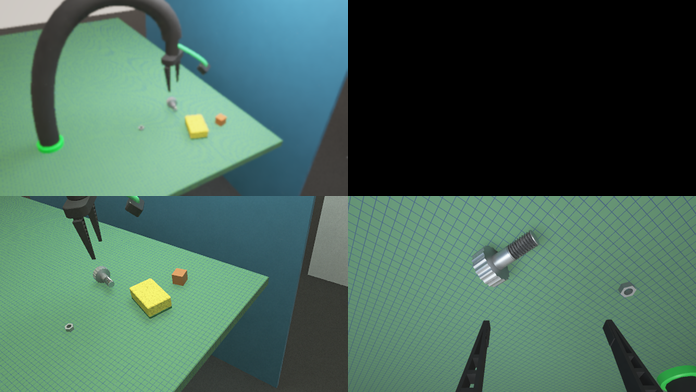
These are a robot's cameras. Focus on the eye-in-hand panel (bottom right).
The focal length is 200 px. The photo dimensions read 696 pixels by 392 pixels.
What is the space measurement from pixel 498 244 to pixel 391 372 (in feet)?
1.377

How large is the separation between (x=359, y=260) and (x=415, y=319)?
12.2 cm

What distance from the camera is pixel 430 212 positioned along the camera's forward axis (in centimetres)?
22.6

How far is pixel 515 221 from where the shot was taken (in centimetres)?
23.2

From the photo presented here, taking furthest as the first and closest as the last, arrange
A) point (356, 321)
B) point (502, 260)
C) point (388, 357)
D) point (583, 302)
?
point (388, 357)
point (356, 321)
point (583, 302)
point (502, 260)

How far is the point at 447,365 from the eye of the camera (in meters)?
0.437

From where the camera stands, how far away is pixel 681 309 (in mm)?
325

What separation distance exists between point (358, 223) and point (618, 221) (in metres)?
0.305

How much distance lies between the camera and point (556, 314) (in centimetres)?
33.2

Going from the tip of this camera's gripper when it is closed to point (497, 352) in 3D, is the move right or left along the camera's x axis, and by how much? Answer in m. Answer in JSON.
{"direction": "left", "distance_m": 0.067}

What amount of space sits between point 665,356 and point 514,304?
1.139ft

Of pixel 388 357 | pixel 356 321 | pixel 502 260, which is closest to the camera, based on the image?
pixel 502 260

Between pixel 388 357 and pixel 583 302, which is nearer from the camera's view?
pixel 583 302

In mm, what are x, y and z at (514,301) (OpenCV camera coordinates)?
(-12, 12, 314)

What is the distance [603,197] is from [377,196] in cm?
24.5

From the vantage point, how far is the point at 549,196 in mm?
214

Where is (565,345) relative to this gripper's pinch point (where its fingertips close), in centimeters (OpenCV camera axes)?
(6.7, 7.9, 25.2)

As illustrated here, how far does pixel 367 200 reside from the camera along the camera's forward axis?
0.712 ft

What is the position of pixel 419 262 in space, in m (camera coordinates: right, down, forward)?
(-0.138, -0.042, 0.268)

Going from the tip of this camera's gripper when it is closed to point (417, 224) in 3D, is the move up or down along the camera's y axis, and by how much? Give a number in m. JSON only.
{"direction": "up", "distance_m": 0.103}

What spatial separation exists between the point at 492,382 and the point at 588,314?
306 millimetres

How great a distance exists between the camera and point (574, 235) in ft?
0.796

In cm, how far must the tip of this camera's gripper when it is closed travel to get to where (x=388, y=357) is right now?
42.5

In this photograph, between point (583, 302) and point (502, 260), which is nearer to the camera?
point (502, 260)

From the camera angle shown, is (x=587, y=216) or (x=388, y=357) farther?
(x=388, y=357)

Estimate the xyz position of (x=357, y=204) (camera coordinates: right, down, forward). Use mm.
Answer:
(-181, -99, 219)

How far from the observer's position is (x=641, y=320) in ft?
1.122
